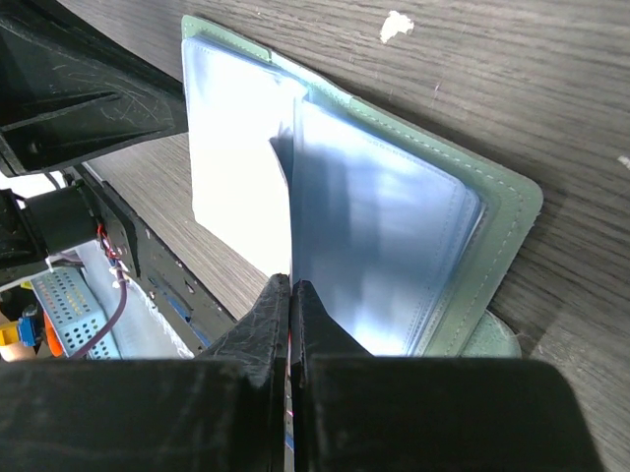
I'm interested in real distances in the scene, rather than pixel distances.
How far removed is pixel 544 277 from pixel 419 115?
0.052m

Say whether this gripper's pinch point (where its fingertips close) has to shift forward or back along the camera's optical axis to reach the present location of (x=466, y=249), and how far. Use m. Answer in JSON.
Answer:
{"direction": "back", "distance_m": 0.037}

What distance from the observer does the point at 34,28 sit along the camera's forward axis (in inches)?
5.81

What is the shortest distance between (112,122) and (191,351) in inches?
9.98

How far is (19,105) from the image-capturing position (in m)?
0.166

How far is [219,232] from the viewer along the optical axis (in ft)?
0.689

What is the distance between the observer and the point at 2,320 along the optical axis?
83.3 centimetres

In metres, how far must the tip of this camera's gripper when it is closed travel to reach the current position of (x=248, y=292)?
0.104

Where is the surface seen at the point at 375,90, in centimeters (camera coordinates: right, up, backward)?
(1.7, 4.2, -12.3)

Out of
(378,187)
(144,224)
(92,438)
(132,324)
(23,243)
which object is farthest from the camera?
(132,324)

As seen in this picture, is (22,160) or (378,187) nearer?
(378,187)

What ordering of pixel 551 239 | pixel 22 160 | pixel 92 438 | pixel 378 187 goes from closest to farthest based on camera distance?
pixel 92 438 → pixel 551 239 → pixel 378 187 → pixel 22 160

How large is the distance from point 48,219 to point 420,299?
406 millimetres

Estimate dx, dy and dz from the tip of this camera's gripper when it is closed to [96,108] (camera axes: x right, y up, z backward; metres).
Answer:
(-0.085, 0.072, -0.029)

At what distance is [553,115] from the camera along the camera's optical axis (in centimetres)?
9.0

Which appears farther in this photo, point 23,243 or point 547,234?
point 23,243

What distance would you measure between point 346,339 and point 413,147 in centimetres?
5.6

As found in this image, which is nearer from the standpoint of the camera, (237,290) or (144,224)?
(237,290)

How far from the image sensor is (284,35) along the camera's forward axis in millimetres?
142

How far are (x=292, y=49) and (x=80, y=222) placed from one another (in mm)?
370

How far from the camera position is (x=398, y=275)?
0.435 ft

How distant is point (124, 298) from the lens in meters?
0.478

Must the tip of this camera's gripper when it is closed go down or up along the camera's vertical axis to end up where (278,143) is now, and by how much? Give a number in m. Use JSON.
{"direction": "up", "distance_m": 0.052}

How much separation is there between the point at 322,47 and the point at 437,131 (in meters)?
0.047

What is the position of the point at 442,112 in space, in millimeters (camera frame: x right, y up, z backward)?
(32, 31, -109)

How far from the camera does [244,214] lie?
0.621ft

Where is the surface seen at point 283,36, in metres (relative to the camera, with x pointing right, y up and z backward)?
(-0.011, 0.067, -0.143)
